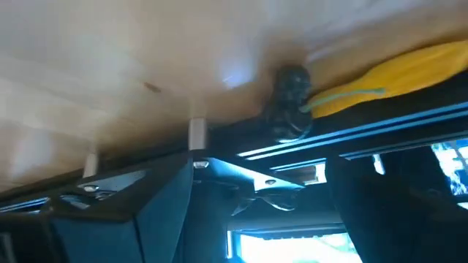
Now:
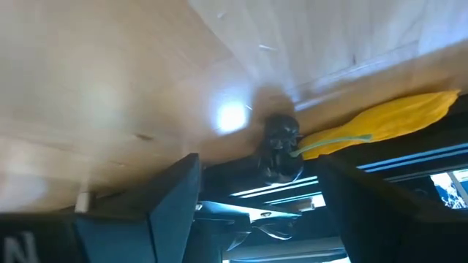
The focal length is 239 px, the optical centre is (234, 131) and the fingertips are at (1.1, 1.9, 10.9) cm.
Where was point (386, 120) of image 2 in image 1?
[404, 72]
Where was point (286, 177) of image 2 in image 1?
[294, 133]
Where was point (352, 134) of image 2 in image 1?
[366, 88]
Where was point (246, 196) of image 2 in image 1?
[252, 158]
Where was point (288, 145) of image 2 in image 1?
[298, 98]
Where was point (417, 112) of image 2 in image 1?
[438, 64]
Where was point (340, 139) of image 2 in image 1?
[353, 94]
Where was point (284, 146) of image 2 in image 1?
[294, 98]
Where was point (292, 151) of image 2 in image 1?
[302, 105]
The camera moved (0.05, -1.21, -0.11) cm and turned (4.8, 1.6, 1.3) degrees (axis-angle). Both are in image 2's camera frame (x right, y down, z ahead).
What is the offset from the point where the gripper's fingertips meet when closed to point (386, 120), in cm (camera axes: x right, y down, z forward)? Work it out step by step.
Match in image 1: (404, 72)
Lens distortion: small
Without the rotation = (404, 72) rotated by (-4.8, -1.6, -1.3) degrees = (390, 90)
Disparity in y = 90 - 120 = -30 px
Pixels from centre = 90 - 131 = -41 px
Depth = (focal length × move down - pixels from centre × move ahead) / disparity = (239 × (-1.21) - (-41) × (-0.11)) / (-30) = (-289.19 - 4.51) / (-30) = -293.7 / (-30) = 9.8 cm
Right of the camera = (x - centre x) × depth / focal length = (386 - 234) × 9.8 / 239 = 6.2 cm
Down from the camera = (y - centre y) × depth / focal length = (120 - 131) × 9.8 / 239 = -0.5 cm
From the fingertips = (right, down, depth) - fingertips = (6.2, -0.5, 9.8) - (1.1, 1.9, 10.9) = (5.1, -2.4, -1.1) cm
Is that point where the fingertips would close? no
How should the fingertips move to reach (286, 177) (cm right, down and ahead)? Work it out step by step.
Match in image 1: (294, 133)
Lens distortion: small
Without the rotation = (294, 133) rotated by (-4.8, -1.6, -1.3) degrees = (287, 152)
Disparity in y = 152 - 177 = -25 px
Pixels from centre = 152 - 131 = 21 px
Depth = (focal length × move down - pixels from centre × move ahead) / disparity = (239 × (-1.21) - 21 × (-0.11)) / (-25) = (-289.19 - (-2.31)) / (-25) = -286.88 / (-25) = 11.5 cm
Right of the camera = (x - centre x) × depth / focal length = (286 - 234) × 11.5 / 239 = 2.5 cm
Down from the camera = (y - centre y) × depth / focal length = (177 - 131) × 11.5 / 239 = 2.2 cm
From the fingertips = (right, down, depth) - fingertips = (2.5, 2.2, 11.5) - (1.1, 1.9, 10.9) = (1.4, 0.3, 0.6) cm
Is that point where the fingertips would close? yes
